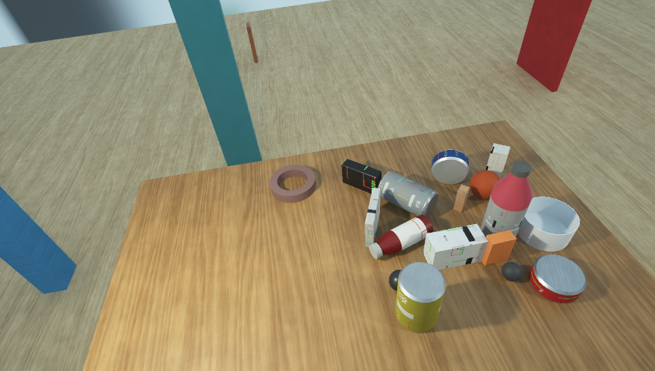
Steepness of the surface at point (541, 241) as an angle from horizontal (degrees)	89
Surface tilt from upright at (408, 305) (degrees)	0
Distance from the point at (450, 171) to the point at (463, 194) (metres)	0.086
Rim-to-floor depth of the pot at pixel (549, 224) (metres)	0.049
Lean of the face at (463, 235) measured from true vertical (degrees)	90
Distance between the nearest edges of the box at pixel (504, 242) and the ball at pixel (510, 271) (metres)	0.014
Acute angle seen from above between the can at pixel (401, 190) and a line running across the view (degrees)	41
